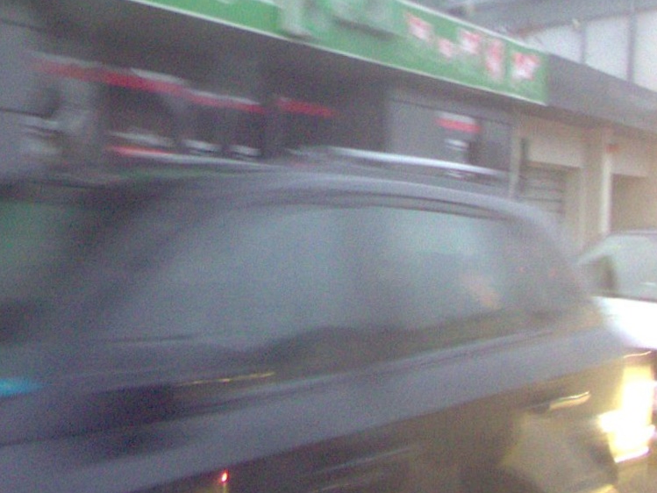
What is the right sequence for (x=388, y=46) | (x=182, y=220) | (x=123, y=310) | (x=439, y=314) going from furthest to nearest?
(x=388, y=46), (x=439, y=314), (x=123, y=310), (x=182, y=220)

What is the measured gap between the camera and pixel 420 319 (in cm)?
348

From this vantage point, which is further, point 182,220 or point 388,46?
point 388,46

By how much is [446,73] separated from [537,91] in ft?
7.20

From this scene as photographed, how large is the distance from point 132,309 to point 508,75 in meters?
8.55

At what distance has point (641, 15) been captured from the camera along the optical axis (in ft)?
59.9

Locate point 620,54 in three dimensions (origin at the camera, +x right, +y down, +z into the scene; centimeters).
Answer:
(538, -355, 1859)

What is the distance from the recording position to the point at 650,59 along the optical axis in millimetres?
18281

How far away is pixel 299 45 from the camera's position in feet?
26.5

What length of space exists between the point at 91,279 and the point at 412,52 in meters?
6.37

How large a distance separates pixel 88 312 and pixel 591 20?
681 inches

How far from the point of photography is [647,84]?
18156 mm

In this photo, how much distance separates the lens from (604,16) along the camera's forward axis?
18773 millimetres

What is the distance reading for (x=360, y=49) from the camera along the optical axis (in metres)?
8.35

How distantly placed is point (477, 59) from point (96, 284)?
25.4 feet

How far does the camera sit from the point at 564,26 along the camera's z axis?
19.2 meters

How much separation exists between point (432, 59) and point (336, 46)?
1.72 meters

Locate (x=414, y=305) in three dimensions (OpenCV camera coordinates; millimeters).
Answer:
(301, 219, 3499)

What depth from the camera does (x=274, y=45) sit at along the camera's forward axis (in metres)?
8.05

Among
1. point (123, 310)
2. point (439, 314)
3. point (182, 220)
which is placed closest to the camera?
point (182, 220)

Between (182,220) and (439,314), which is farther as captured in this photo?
(439,314)

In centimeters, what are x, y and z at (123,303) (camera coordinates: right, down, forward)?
(-76, 21, 317)
